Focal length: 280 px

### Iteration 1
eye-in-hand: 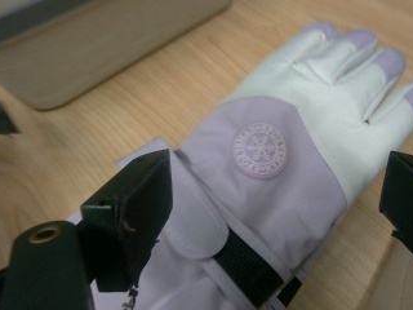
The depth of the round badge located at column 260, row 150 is 139 mm.

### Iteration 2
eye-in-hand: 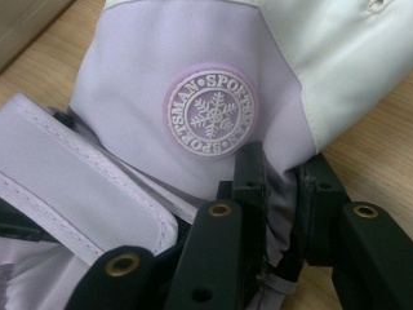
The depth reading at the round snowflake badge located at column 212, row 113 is 87 mm.
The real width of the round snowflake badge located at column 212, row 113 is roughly 27 mm.
